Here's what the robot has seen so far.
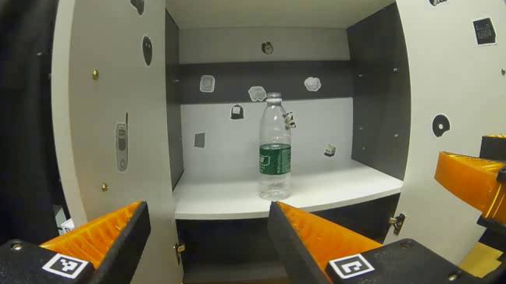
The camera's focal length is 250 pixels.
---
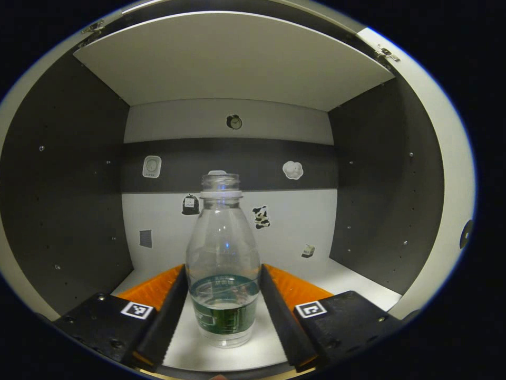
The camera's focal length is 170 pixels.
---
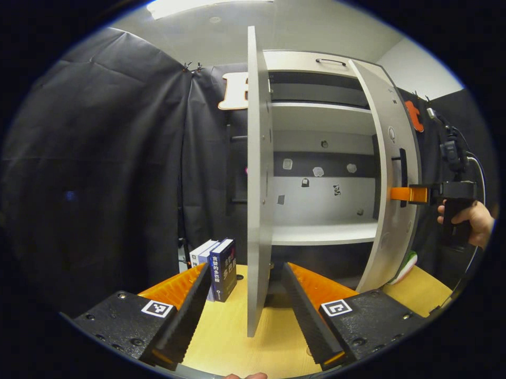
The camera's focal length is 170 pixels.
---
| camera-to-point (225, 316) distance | 41.7 cm |
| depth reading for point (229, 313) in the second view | 9.7 cm |
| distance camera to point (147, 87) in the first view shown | 26.7 cm |
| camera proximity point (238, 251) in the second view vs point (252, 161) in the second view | Point (238, 251) in the second view |
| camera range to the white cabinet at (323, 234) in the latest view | 47.9 cm |
